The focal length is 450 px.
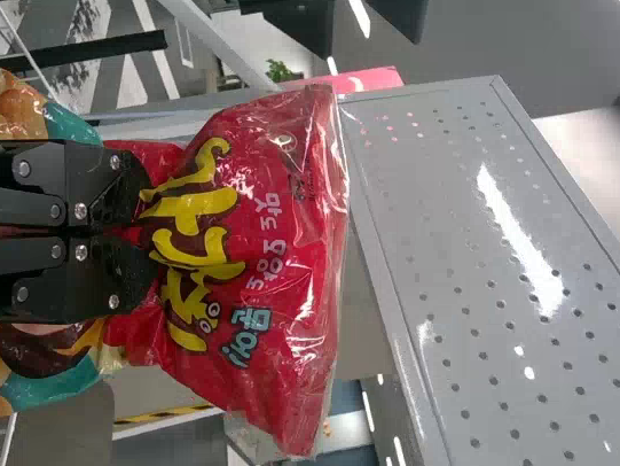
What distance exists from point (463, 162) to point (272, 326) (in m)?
0.283

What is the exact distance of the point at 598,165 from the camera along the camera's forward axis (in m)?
1.690

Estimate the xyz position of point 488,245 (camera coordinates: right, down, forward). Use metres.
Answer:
(0.136, 0.009, 0.343)

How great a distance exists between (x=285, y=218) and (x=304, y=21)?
157.0cm

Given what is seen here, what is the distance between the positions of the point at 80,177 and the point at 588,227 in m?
0.357

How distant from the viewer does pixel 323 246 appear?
185mm

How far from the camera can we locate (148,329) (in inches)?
7.30

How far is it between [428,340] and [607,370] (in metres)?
0.113

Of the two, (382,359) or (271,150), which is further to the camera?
(382,359)

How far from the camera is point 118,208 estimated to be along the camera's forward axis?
0.504 ft

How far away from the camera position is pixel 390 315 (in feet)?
1.022

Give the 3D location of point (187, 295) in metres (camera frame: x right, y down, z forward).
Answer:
(-0.048, 0.025, 0.177)

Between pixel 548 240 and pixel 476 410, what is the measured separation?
0.487ft

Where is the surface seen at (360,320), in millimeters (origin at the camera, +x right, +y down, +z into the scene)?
(175, 306, 1580)

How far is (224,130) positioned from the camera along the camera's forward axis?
7.17 inches

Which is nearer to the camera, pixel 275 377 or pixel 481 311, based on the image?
pixel 275 377

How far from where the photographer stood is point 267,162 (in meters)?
0.177

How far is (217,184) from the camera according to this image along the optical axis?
0.539 ft

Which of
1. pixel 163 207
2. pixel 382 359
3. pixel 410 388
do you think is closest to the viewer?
pixel 163 207

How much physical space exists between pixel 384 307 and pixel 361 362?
1.662 meters

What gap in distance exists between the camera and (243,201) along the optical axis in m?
0.166

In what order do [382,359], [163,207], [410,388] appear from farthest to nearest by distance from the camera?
[382,359], [410,388], [163,207]

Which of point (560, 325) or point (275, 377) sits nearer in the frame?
point (275, 377)
